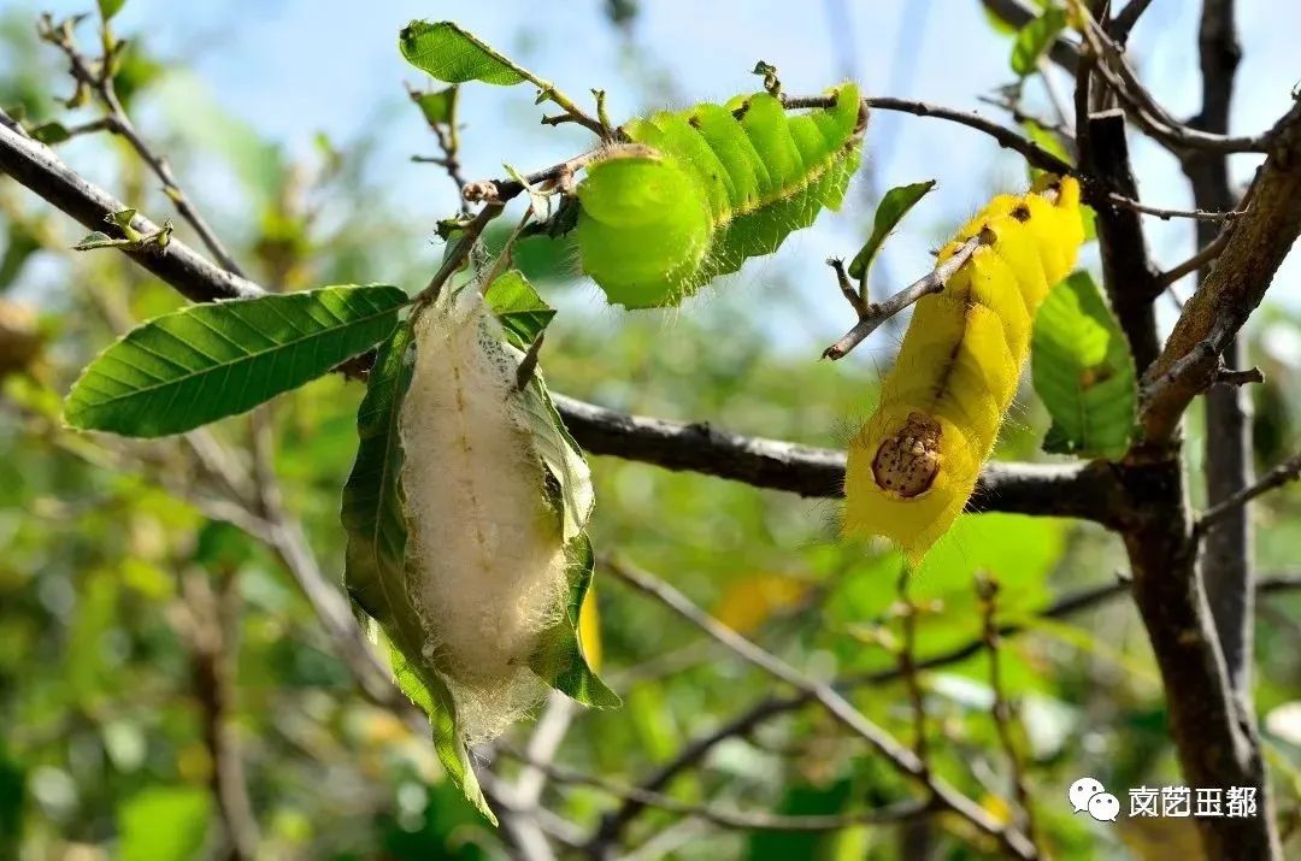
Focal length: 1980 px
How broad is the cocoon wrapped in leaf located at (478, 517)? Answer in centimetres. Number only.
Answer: 1.8
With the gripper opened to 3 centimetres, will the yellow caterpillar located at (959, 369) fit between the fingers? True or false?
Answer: True
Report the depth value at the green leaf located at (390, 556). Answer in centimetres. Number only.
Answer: 22.6
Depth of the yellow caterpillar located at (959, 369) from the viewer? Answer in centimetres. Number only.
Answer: 24.5
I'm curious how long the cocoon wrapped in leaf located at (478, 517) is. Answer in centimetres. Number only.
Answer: 5.3
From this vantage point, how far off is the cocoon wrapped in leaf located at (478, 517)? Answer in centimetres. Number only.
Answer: 23.5
